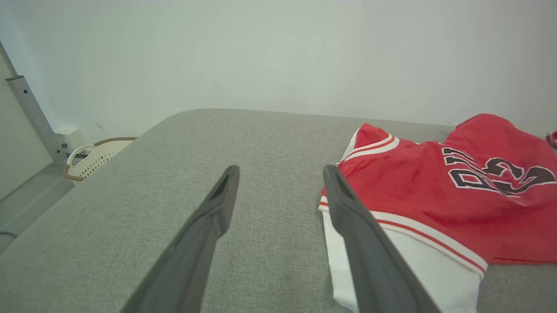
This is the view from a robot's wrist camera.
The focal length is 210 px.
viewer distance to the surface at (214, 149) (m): 0.321
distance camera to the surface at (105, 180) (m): 0.277
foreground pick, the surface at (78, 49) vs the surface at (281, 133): surface at (281, 133)
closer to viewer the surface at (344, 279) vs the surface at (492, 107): surface at (344, 279)
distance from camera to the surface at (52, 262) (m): 0.181
